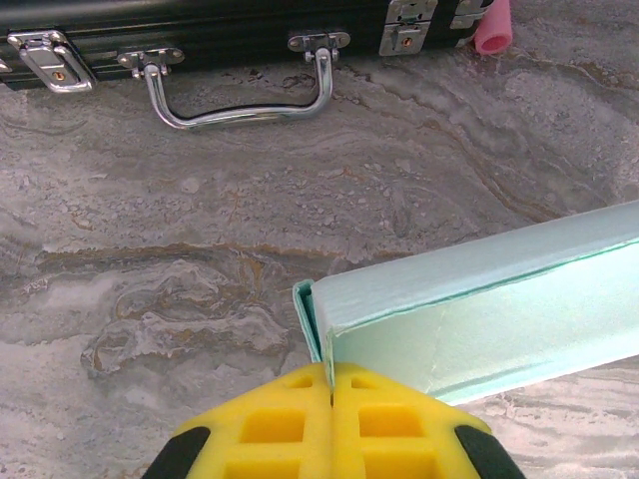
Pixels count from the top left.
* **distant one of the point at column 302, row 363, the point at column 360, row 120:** the point at column 360, row 120
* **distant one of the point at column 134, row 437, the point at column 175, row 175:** the point at column 175, row 175
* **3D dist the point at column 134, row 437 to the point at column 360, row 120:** 21.2cm
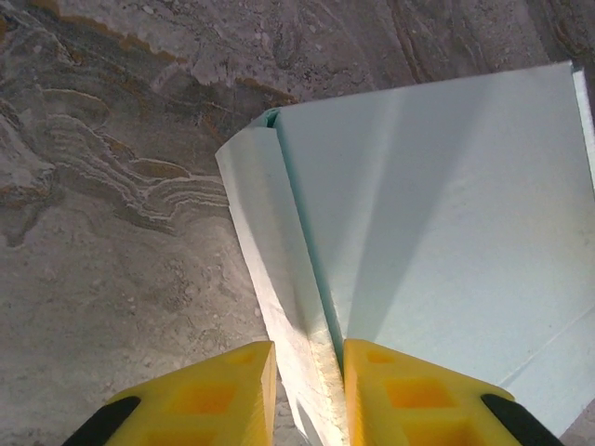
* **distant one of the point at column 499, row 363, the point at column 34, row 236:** the point at column 499, row 363
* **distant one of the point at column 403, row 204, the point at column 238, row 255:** the point at column 238, row 255
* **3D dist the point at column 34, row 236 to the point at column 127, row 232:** 2.3cm
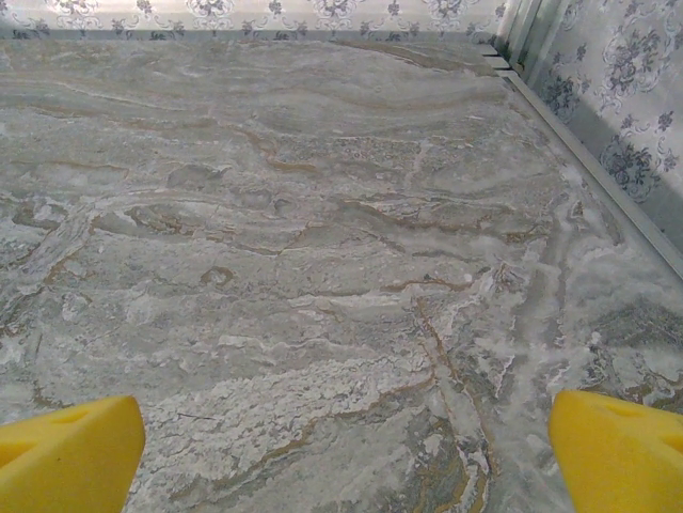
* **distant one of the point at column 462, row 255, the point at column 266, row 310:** the point at column 462, row 255
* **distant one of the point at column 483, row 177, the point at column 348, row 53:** the point at column 348, row 53
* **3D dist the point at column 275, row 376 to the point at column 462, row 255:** 11.5cm
